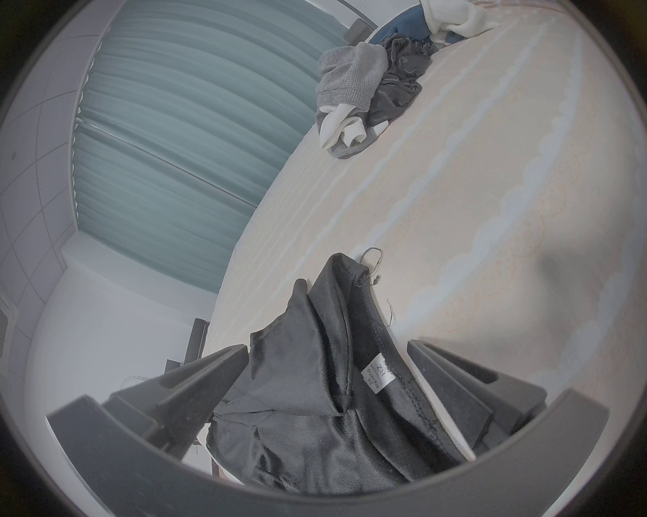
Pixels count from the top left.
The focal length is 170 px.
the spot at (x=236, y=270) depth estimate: 0.787 meters
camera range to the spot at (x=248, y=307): 0.380 meters
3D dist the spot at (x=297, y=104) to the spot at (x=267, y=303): 1.457 meters
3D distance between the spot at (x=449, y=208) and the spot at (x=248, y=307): 0.408 meters
